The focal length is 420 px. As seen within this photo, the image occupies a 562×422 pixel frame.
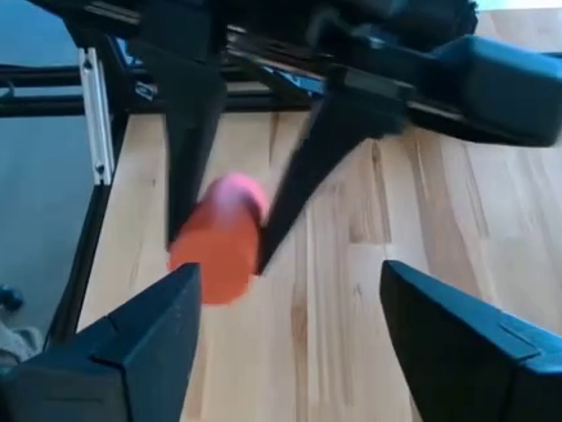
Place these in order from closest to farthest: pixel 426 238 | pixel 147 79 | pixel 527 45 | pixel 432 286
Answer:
1. pixel 432 286
2. pixel 426 238
3. pixel 147 79
4. pixel 527 45

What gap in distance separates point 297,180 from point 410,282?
0.067 metres

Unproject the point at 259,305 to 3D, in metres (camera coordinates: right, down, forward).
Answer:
(-0.022, 0.093, 0.411)

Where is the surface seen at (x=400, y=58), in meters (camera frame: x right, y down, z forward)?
(0.040, -0.052, 0.144)

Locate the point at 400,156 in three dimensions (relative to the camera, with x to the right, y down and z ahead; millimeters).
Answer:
(139, -64, 496)

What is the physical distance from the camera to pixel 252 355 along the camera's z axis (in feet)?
1.271

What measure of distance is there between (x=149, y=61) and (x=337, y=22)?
0.204 ft

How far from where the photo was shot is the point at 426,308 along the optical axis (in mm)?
84

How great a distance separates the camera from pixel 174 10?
0.429 ft

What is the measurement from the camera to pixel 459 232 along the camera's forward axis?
17.63 inches

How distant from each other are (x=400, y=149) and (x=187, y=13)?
0.406m

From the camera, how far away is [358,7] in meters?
0.127

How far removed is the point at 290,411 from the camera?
36.5cm

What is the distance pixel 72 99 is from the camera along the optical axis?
0.534 metres

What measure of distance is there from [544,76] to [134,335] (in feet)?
0.439

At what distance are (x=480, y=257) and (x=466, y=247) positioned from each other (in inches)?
0.64

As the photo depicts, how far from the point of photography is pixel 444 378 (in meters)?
0.079

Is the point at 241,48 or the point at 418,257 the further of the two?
the point at 418,257

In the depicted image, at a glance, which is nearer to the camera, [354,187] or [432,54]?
[432,54]

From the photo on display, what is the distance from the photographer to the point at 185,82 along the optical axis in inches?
5.28

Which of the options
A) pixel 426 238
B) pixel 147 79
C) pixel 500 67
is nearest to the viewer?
pixel 500 67

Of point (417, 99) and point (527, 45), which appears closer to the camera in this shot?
point (417, 99)

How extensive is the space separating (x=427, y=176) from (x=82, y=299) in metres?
0.396
